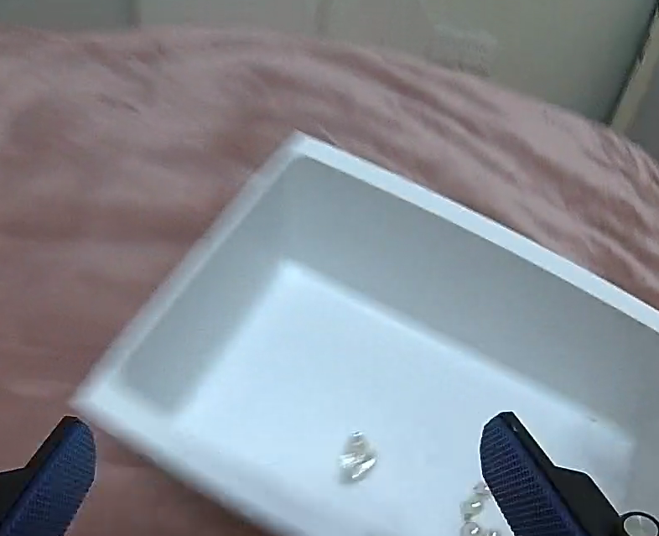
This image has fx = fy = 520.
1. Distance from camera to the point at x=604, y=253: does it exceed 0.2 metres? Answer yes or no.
yes
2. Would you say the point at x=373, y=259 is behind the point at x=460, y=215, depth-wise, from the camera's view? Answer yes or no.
yes
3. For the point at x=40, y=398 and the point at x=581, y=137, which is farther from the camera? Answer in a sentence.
I'd go with the point at x=581, y=137.
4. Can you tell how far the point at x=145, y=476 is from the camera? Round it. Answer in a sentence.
Its depth is about 0.24 metres.
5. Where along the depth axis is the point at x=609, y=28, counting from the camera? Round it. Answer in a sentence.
It's about 1.08 metres away.
